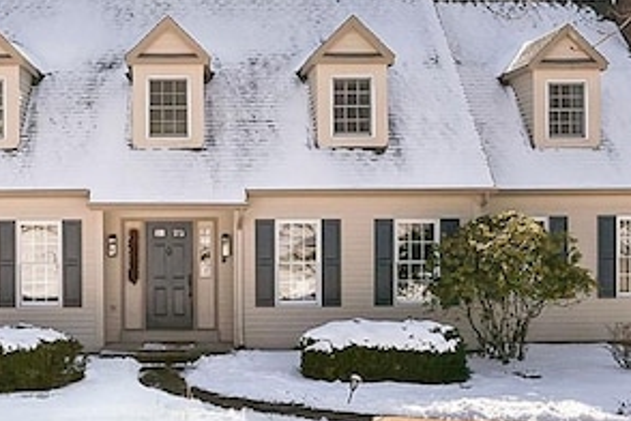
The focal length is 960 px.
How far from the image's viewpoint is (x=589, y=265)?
17487 mm

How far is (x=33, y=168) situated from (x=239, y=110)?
3.83 m

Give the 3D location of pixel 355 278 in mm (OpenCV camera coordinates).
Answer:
(653, 1145, 16490)

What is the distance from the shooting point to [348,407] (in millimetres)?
12360

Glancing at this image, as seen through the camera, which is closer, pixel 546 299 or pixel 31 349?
pixel 31 349

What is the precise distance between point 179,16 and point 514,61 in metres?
6.47

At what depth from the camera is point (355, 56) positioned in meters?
16.8

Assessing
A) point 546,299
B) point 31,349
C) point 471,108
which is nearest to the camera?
point 31,349

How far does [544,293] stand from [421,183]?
2702 mm

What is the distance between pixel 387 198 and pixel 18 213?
625cm

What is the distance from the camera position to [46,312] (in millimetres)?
15716

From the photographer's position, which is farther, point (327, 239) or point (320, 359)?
point (327, 239)

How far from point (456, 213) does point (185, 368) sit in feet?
17.7

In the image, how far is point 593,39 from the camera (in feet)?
65.3

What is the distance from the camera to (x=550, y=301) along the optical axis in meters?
16.6

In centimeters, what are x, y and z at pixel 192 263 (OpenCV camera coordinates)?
(-213, 91, 1649)

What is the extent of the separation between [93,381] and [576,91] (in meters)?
10.2

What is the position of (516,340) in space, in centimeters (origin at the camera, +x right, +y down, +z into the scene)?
(318, 209, 1599)

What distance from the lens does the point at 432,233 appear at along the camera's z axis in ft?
54.9

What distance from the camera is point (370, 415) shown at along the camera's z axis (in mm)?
11976

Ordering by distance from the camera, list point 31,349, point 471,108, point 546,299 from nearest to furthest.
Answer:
point 31,349 → point 546,299 → point 471,108

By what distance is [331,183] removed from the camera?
1628 cm
